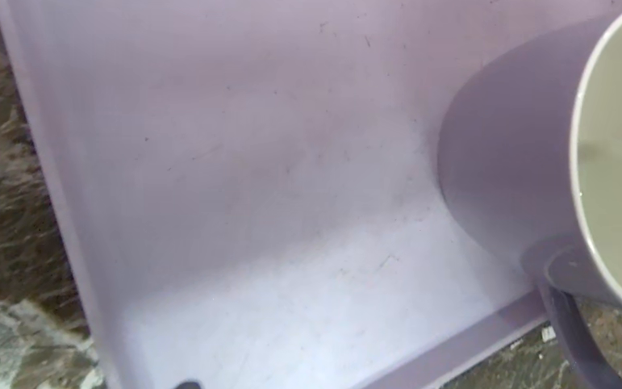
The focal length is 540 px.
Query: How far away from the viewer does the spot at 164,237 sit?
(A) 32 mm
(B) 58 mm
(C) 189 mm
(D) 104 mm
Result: (C) 189 mm
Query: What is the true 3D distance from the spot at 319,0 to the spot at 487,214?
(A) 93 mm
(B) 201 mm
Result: (A) 93 mm
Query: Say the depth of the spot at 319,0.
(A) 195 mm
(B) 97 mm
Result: (A) 195 mm
